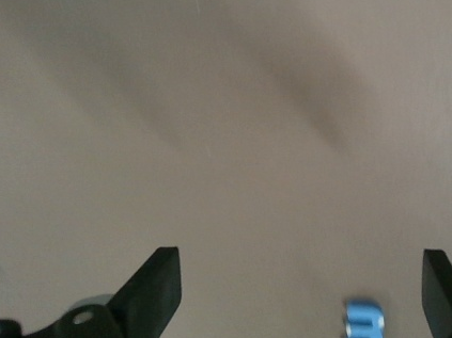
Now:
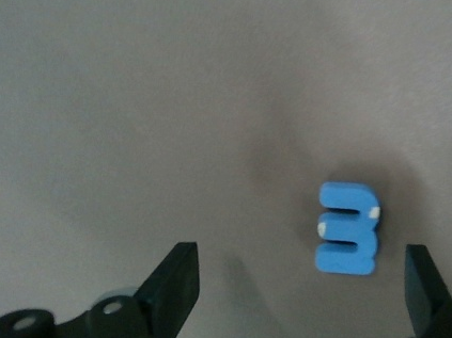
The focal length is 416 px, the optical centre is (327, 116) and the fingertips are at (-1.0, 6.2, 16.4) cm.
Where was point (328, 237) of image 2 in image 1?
out of view
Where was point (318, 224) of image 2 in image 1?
[347, 331]
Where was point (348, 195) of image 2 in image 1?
[364, 312]
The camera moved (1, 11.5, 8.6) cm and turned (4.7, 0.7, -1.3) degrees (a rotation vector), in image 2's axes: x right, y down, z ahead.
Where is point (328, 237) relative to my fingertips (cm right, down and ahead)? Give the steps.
In image 1: out of view, so can't triangulate
Depth by eye ≈ 16.3 cm
Right of the camera = (x − centre x) × depth ÷ focal length = (328 − 327) × 16.3 ÷ 416 = 0.0 cm
Down from the camera = (y − centre y) × depth ÷ focal length = (237 − 116) × 16.3 ÷ 416 = 4.7 cm
Offset = (right, down, depth) − fingertips = (0.0, 4.7, 16.3) − (-1.0, 6.2, 16.4) = (1.0, -1.5, -0.1) cm
Between the fingers? maybe
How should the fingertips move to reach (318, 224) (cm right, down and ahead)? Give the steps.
In image 1: (347, 331)
Lens distortion: small
Corrected for the turn = (347, 331) rotated by (-4.7, -0.7, 1.3) degrees = (337, 377)
Shift in y = 377 − 224 = 153 px
Pixels from centre = 377 − 116 = 261 px
Depth = (focal length × move down − pixels from centre × move ahead) ÷ shift = (416 × 11.5 − 261 × 8.6) ÷ 153 = (4784 − 2244.6) ÷ 153 = 2539.4 ÷ 153 = 16.6 cm
Right of the camera = (x − centre x) × depth ÷ focal length = (318 − 327) × 16.6 ÷ 416 = -0.4 cm
Down from the camera = (y − centre y) × depth ÷ focal length = (224 − 116) × 16.6 ÷ 416 = 4.3 cm
Offset = (right, down, depth) − fingertips = (-0.4, 4.3, 16.6) − (-1.0, 6.2, 16.4) = (0.6, -1.9, 0.2) cm
Between the fingers? no
